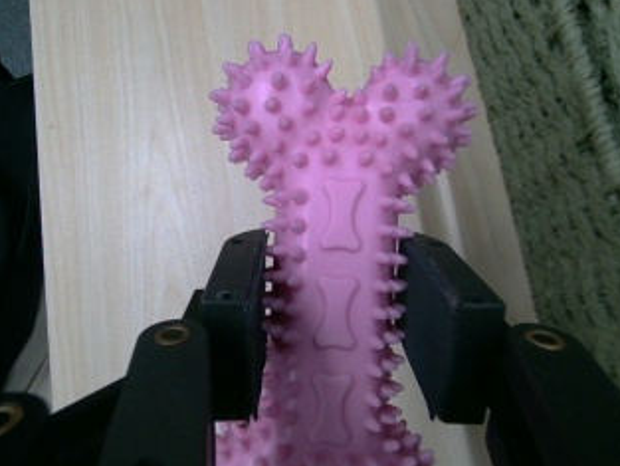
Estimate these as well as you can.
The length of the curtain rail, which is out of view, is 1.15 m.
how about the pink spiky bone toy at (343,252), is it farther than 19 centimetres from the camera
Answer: nope
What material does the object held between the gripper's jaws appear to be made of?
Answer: It appears to be made of soft rubber or a similar flexible plastic.
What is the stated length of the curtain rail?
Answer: The stated length of the curtain rail is 1.15 m.
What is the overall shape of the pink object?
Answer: The pink object is shaped like a bone.
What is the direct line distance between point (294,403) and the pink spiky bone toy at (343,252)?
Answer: Around 2.8 centimetres, point to point.
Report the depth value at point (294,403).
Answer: About 7.6 centimetres from the camera.
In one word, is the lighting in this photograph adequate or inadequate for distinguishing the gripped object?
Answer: Adequate
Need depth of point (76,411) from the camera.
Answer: I'd estimate 5.9 centimetres.
